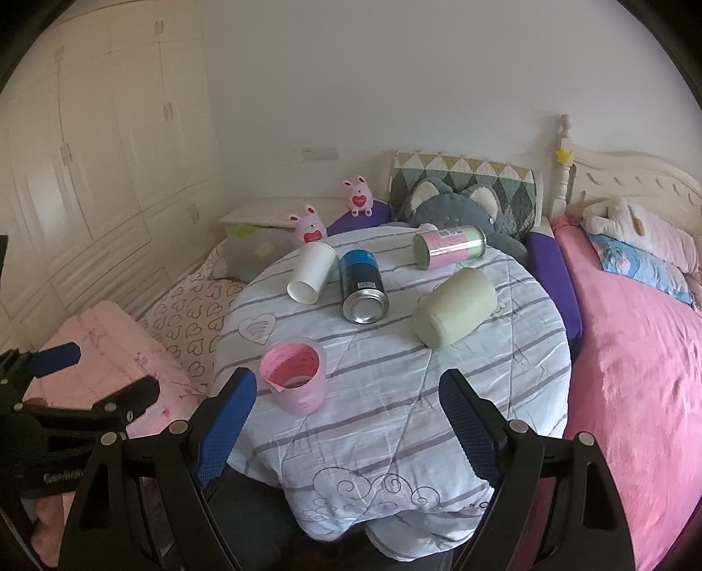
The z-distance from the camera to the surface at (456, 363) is 30.7cm.
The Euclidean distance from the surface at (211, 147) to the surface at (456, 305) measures 214.1cm.
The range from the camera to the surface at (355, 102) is 114.4cm.
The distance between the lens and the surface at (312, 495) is 23.2cm.
